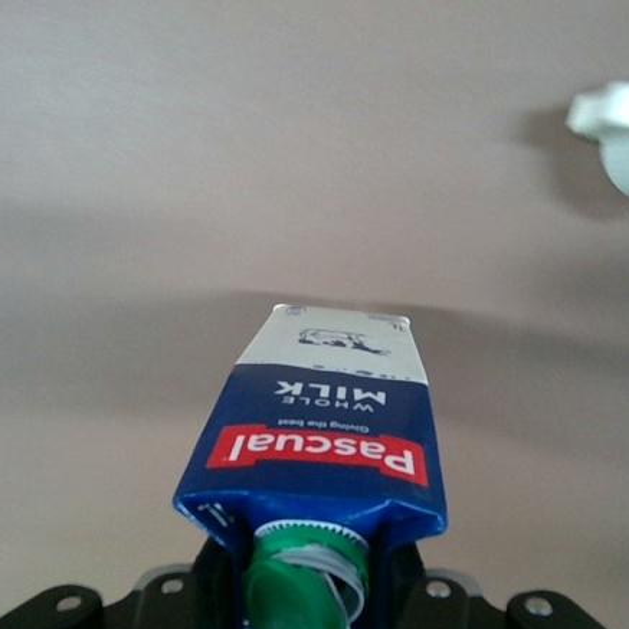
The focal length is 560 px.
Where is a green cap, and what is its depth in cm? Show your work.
Position in the image: (298, 622)
Edges: (248, 603), (341, 612)
Size in the image = sqrt((341 - 248)^2 + (612 - 603)^2) = 93 px
True size: about 2.2 cm
Depth = focal length * true size / size in the image = 560 * 2.2 / 93 = 13.2 cm
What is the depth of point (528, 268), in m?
0.384
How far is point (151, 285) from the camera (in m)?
0.402
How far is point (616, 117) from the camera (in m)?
0.280
